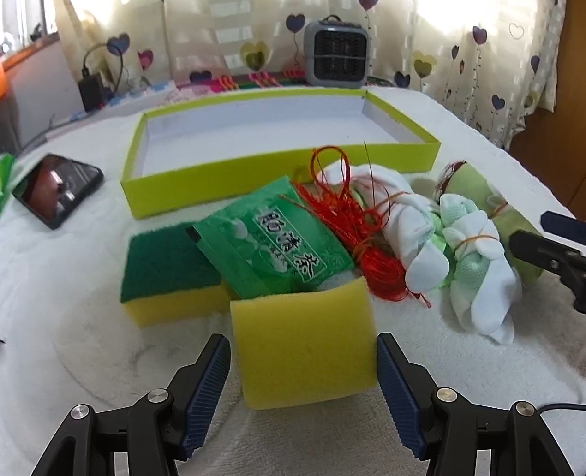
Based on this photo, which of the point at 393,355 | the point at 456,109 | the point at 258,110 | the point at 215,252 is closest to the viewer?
the point at 393,355

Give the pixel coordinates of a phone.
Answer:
(56, 187)

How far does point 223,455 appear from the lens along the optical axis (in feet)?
0.316

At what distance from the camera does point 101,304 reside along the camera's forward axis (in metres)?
0.146

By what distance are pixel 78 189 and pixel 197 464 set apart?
24.8 cm

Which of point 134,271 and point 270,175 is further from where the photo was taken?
point 270,175

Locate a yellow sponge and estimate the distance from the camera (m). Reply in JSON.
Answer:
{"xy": [303, 344], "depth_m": 0.103}

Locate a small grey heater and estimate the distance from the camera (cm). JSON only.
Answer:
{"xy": [336, 53], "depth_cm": 41.7}

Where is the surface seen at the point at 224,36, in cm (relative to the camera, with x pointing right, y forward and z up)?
(-13.5, 44.4, 39.9)

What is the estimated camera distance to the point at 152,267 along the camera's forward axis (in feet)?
0.442

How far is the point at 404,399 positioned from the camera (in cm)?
7.1

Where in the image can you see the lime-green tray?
(255, 187)

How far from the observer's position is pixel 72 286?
0.501ft

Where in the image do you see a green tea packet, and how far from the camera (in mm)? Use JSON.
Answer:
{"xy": [273, 242], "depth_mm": 148}

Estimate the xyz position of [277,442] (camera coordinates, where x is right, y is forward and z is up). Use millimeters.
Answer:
(-8, 102, -90)

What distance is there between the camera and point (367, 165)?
0.188 metres

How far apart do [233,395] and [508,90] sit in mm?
1000

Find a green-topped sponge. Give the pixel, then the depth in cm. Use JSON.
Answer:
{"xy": [167, 270], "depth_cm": 13.4}

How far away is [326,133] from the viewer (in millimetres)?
291

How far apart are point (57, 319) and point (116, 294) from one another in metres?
0.051

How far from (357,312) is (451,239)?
0.333 feet

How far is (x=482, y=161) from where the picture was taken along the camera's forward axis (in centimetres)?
30.6

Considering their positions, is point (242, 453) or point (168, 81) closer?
point (242, 453)
